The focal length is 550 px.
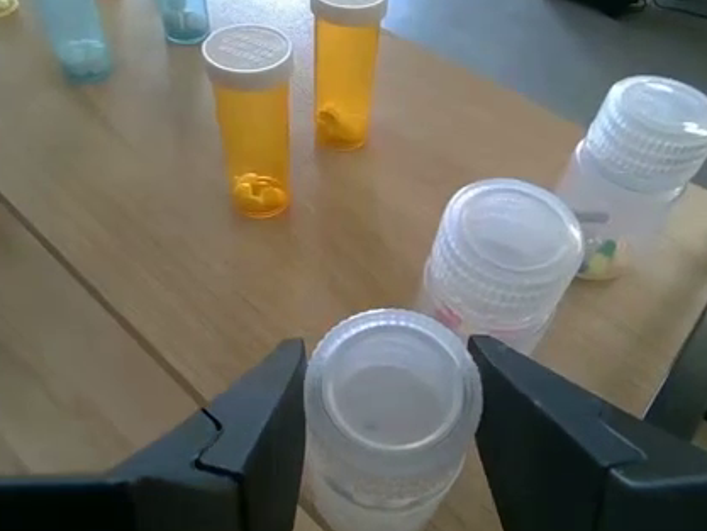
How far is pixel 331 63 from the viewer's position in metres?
0.197

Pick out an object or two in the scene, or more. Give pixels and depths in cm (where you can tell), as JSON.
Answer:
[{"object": "light-wood shelf", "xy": [95, 214], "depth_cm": 19.7}, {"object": "upright clear white-capped bottle", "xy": [385, 418]}]

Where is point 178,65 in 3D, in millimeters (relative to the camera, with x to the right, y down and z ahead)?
(-82, -94, 256)

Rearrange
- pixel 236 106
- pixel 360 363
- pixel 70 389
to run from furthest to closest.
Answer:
pixel 70 389
pixel 236 106
pixel 360 363

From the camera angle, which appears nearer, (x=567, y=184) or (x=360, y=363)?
(x=360, y=363)

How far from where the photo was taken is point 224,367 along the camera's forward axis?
0.163m

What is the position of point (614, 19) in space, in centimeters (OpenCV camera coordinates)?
(109.4, -103.1, 231.2)

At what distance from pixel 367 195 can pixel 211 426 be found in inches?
5.97

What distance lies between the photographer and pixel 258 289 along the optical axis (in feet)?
0.595

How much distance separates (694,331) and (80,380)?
0.301 m

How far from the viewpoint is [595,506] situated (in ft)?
0.207

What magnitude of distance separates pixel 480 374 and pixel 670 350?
115mm

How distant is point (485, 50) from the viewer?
2119 mm

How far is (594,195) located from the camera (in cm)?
17.3

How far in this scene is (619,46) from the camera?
85.92 inches

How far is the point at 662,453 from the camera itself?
0.063 meters

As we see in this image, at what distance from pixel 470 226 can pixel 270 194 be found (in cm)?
8.8
